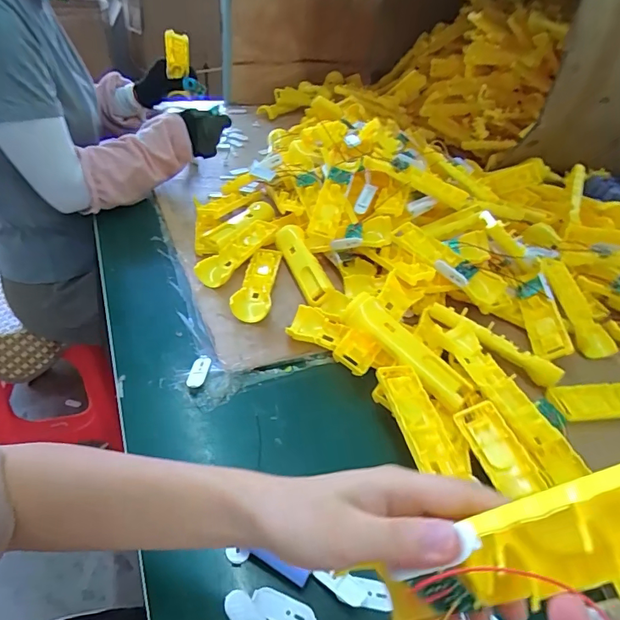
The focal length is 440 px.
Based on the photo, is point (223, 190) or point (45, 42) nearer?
point (45, 42)

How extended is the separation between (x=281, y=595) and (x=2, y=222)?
75.7 cm

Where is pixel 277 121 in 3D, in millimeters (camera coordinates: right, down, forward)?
(-92, -530, 1242)

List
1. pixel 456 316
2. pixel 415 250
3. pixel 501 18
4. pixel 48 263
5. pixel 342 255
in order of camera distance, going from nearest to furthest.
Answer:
1. pixel 456 316
2. pixel 415 250
3. pixel 342 255
4. pixel 48 263
5. pixel 501 18

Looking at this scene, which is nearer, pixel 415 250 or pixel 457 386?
pixel 457 386

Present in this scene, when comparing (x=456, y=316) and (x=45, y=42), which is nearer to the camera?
(x=456, y=316)

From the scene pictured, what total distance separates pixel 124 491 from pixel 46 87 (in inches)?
23.52

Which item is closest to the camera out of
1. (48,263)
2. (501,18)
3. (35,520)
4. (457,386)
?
(35,520)

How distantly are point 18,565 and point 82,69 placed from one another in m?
1.011

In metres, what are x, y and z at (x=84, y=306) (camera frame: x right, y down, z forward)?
(-0.434, -0.007, 0.834)

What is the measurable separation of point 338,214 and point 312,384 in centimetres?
28.0

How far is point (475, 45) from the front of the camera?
1.043m

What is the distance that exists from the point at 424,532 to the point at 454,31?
51.39 inches

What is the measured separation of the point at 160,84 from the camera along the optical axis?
0.879 metres

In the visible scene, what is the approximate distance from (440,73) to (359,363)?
3.076ft

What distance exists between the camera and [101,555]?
3.311 ft

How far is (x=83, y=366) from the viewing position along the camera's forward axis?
0.988 meters

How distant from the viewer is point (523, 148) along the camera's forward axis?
0.854 metres

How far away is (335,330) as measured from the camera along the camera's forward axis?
56.4cm

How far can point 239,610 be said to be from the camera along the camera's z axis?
1.084 feet

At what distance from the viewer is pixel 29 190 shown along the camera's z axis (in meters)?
0.704

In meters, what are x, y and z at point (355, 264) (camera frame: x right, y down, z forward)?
(0.070, -0.070, 0.692)

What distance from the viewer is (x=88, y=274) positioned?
0.815m
